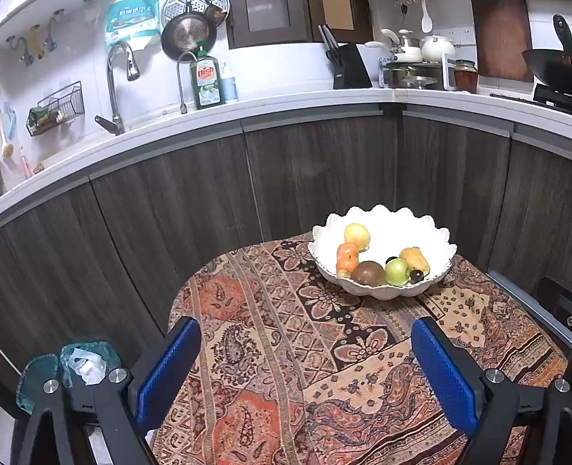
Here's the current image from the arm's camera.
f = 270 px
The surface at x=164, y=65 is how far from the camera in mm? Leave out the unit.
Answer: 897
How much more distant from the viewpoint is the orange fruit at x=347, y=251 than the green apple at x=397, y=271 in mm? Leave out the unit.
Answer: 86
what depth is the dish soap bottle at x=208, y=78 at
(in mm) Leave out the unit.
Answer: 904
Please determine how far apart the brown kiwi at x=368, y=273 and the orange fruit at x=347, y=251 are. (in mm) Leave out the unit.
Answer: 100
Estimate how far the patterned cloth at x=309, y=363 lies from the white counter at x=309, y=101 in the physical scene. (in mm) Leave out the unit.
Answer: 568
How long would a straight line from the green apple at x=397, y=271 to the dish soap bottle at x=208, y=78 be in mm? Leave out the unit.
Answer: 946
What's the depth of the brown kiwi at x=368, y=273 in this frame in mm? Leave out the unit.
Answer: 438
From where the camera is, is the white counter at x=309, y=101 the more distant one compared to the white scalloped bowl at x=434, y=236?
Answer: Yes.
